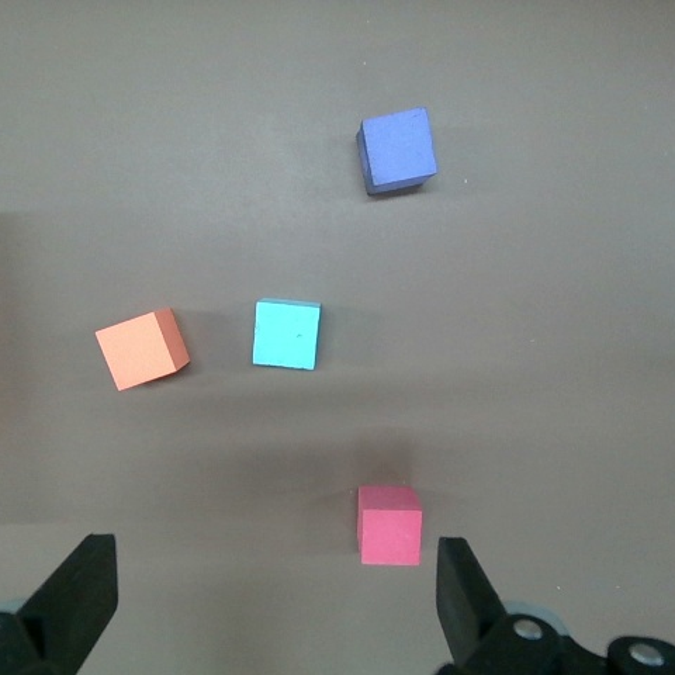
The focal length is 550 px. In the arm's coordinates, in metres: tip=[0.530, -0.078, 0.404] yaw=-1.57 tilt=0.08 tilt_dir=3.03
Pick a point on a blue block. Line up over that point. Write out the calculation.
Blue block: pixel (286, 336)
Spot straight below the gripper: (306, 346)
Error right in the image: about -0.019 m
Error up in the image: about 0.010 m
Image right, in the arm's axes = (cos(yaw), sin(yaw)) = (cos(-1.57), sin(-1.57)) = (0.001, -1.000)
Image up, in the arm's axes = (-sin(yaw), cos(yaw)) = (1.000, 0.001)
Move = error right * image right + error up * image up = -0.019 * (0.001, -1.000) + 0.010 * (1.000, 0.001) = (0.010, 0.019) m
New position = tip + move = (0.530, -0.078) + (0.010, 0.019) = (0.540, -0.059) m
Length of the move = sqrt(0.010^2 + 0.019^2) = 0.021 m
Lined up already (within 0.02 m)? 0.021 >= 0.02, so no
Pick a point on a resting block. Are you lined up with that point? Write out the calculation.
Resting block: pixel (388, 523)
Spot straight below the gripper: (306, 346)
Error right in the image: about 0.077 m
Error up in the image: about -0.179 m
Image right, in the arm's axes = (cos(yaw), sin(yaw)) = (cos(-1.57), sin(-1.57)) = (0.001, -1.000)
Image up, in the arm's axes = (-sin(yaw), cos(yaw)) = (1.000, 0.001)
Move = error right * image right + error up * image up = 0.077 * (0.001, -1.000) + (-0.179) * (1.000, 0.001) = (-0.179, -0.077) m
New position = tip + move = (0.530, -0.078) + (-0.179, -0.077) = (0.351, -0.155) m
Length of the move = sqrt((-0.179)^2 + (-0.077)^2) = 0.195 m
Lined up (within 0.02 m)? 0.195 >= 0.02, so no
